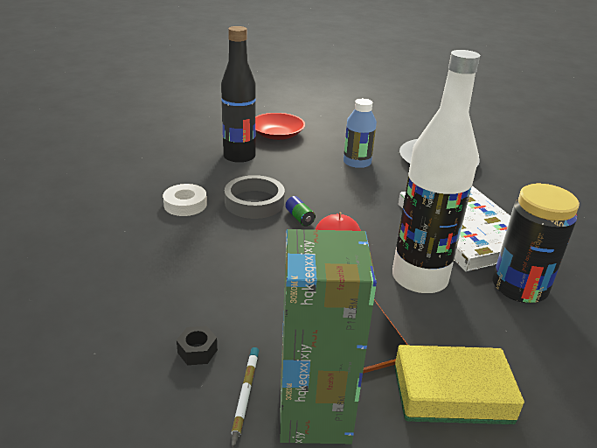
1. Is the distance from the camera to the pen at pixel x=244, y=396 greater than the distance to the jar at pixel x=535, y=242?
no
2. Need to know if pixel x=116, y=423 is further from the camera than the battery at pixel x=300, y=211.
no
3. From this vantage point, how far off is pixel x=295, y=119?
1148 mm
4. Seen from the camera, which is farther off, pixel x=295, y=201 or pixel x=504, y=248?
pixel x=295, y=201
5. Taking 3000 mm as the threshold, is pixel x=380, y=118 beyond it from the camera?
no
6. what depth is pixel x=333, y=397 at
504 mm
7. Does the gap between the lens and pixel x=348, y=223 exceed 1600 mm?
no
